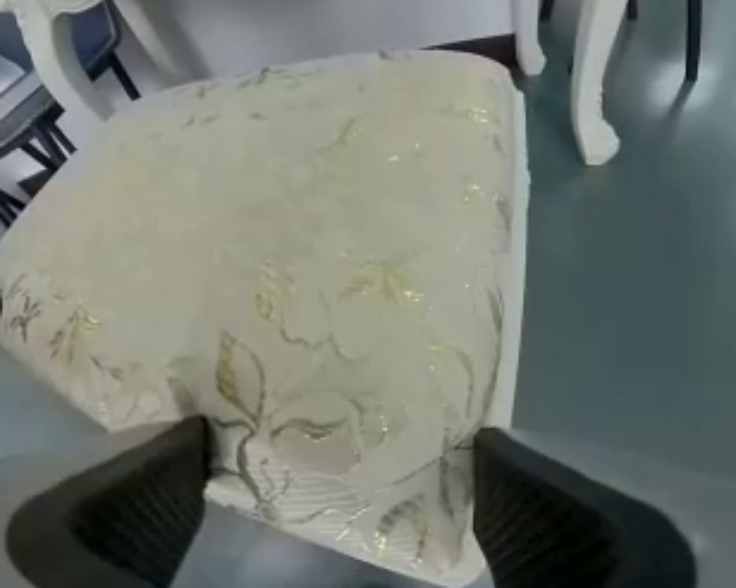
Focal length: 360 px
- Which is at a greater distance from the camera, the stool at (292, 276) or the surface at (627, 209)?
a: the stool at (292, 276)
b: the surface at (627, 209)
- b
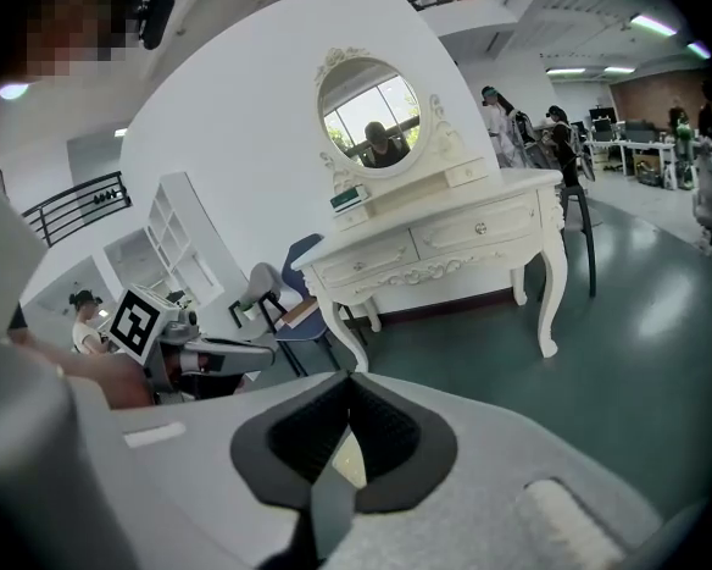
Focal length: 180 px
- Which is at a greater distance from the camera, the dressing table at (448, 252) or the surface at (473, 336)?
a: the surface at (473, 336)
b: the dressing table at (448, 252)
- a
